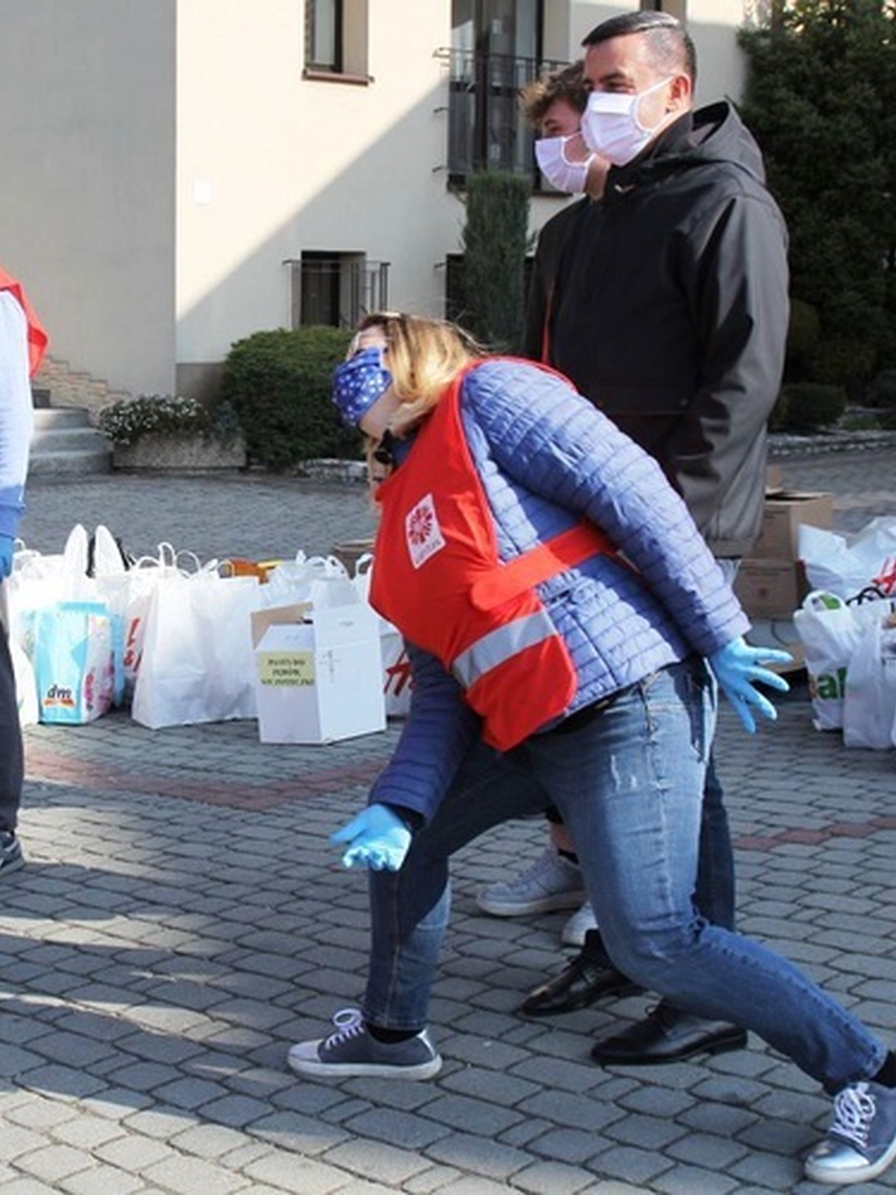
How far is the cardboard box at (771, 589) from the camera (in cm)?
895.3
